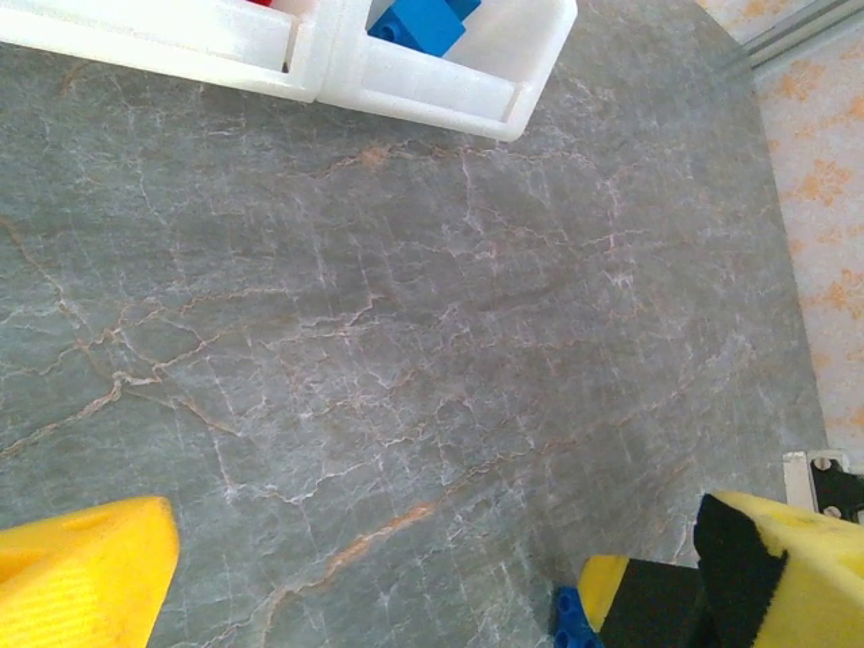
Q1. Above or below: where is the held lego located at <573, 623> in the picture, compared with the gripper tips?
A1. below

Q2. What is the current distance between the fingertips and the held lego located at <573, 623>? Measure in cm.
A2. 22 cm

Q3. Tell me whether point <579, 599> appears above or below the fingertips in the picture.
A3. below

